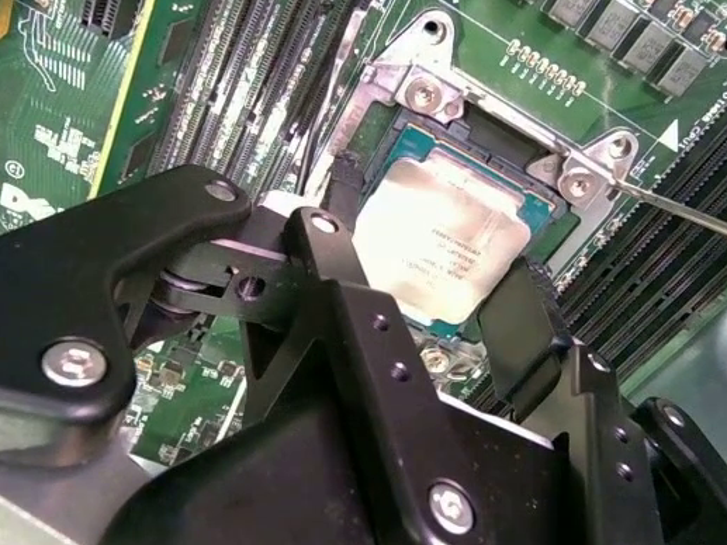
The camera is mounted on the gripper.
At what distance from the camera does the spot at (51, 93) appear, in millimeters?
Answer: It's roughly 146 mm from the lens.
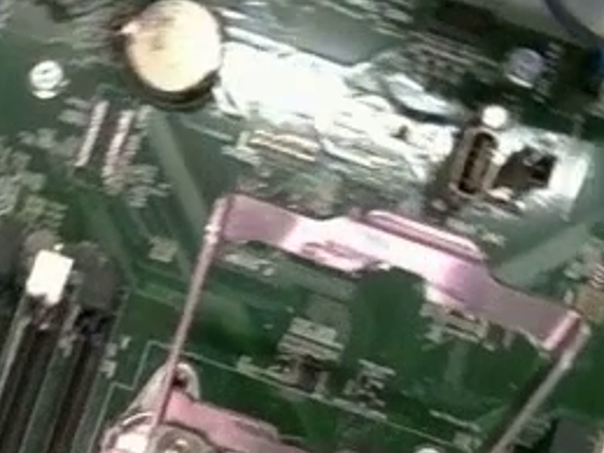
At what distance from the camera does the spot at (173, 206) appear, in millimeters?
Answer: It's roughly 195 mm from the lens.
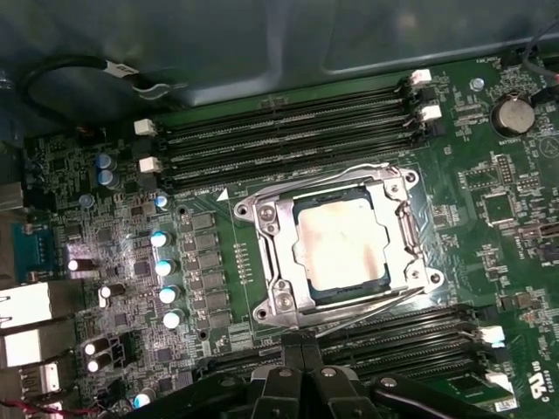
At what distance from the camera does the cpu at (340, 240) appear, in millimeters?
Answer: It's roughly 179 mm from the lens.
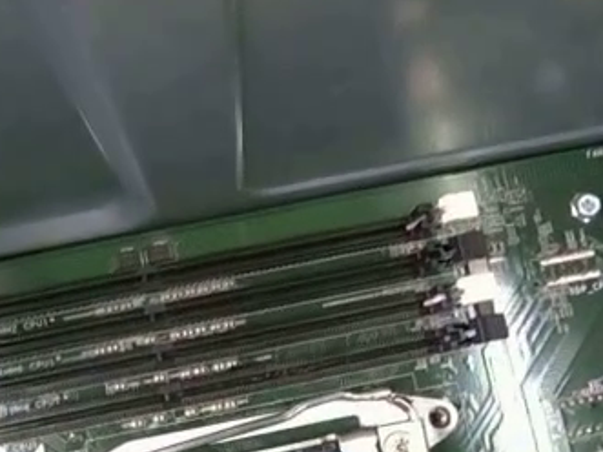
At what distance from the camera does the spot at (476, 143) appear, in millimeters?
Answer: It's roughly 188 mm from the lens.
